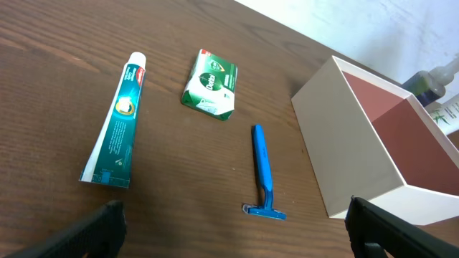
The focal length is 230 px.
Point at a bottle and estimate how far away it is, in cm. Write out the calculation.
Position in the image: (426, 84)
Edges: (430, 71), (443, 95)
Apparent span = √((443 − 430)² + (95 − 71)²) = 27 px
True span ≈ 5.8 cm
Distance = focal length × true span / apparent span = 230 × 5.8 / 27 = 49.4 cm
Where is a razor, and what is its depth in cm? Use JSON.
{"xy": [263, 211], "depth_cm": 21.7}
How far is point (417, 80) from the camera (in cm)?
51.6
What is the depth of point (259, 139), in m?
0.270
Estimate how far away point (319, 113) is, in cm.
31.2
